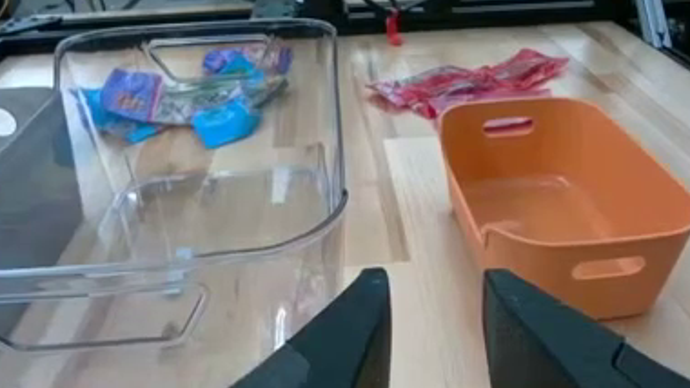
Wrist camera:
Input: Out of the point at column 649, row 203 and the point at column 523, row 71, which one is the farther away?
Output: the point at column 523, row 71
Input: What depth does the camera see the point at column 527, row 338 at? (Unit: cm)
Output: roughly 8.0 cm
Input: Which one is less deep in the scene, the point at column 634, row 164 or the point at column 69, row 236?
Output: the point at column 634, row 164
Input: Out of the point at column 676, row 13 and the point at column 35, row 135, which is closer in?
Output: the point at column 35, row 135
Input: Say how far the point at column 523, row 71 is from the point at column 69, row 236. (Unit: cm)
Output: roughly 42.5 cm
